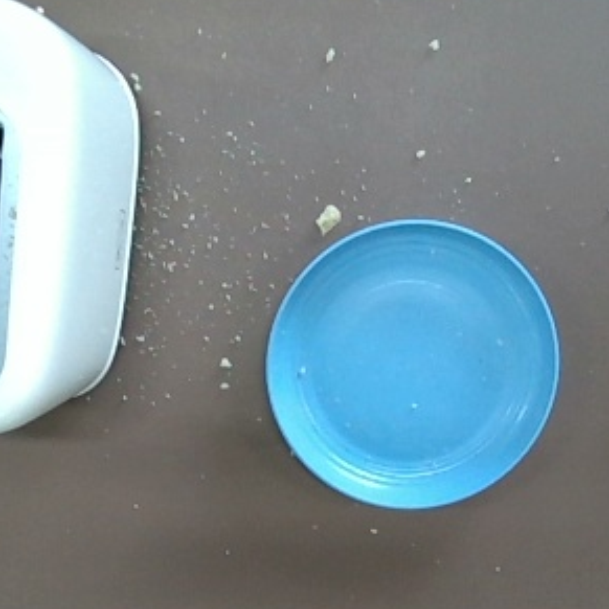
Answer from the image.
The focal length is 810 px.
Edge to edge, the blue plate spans 197 millimetres.
